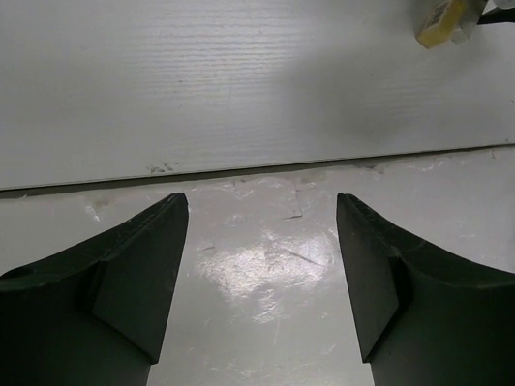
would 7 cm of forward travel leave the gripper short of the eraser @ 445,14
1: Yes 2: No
1

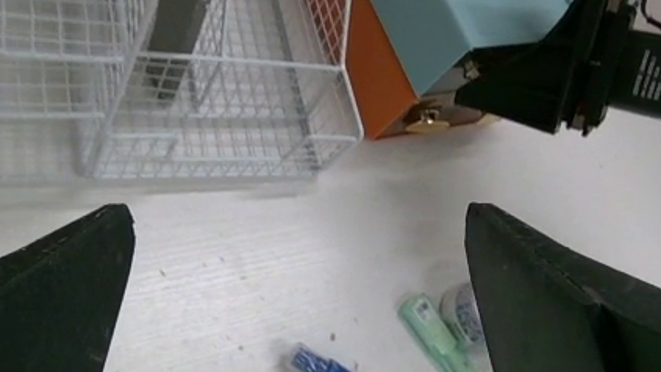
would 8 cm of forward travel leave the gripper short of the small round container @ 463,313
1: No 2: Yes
2

